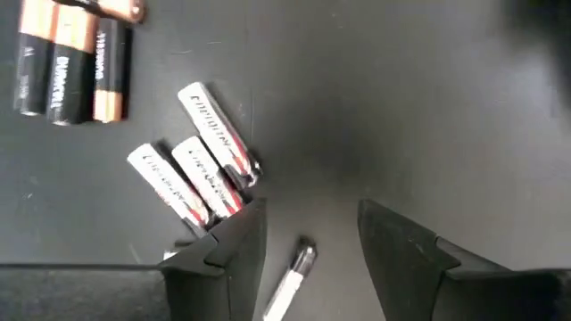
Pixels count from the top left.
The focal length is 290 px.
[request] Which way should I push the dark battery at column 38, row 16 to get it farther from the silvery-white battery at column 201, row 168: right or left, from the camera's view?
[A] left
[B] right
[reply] [A]
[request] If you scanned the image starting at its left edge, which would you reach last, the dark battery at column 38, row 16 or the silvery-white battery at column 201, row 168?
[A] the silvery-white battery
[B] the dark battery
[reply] [A]
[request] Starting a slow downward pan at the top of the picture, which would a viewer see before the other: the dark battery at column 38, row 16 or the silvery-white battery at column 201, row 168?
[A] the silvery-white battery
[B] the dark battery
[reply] [B]
